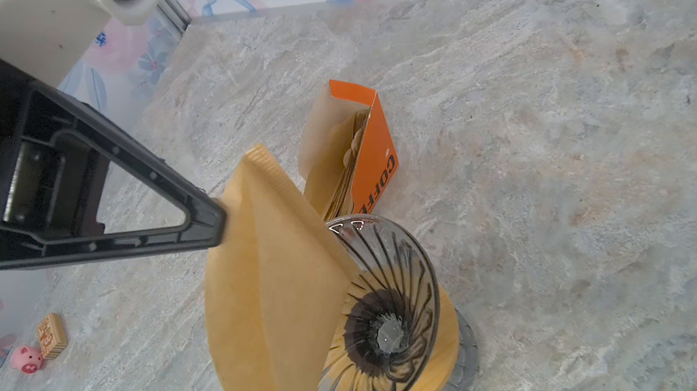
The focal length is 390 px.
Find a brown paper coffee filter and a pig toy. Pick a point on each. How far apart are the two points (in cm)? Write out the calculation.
Brown paper coffee filter: pixel (281, 269), depth: about 16.8 cm
Pig toy: pixel (27, 360), depth: about 53.2 cm
Difference in the image plane: about 44.7 cm
Depth difference = 53.2 - 16.8 = 36.4 cm
Straight-line distance = sqrt(difference in the image plane^2 + depth difference^2) = sqrt(44.7^2 + 36.4^2) = 57.6 cm
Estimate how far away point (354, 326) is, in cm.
28.3
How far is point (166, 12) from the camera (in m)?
0.776
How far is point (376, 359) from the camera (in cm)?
27.2
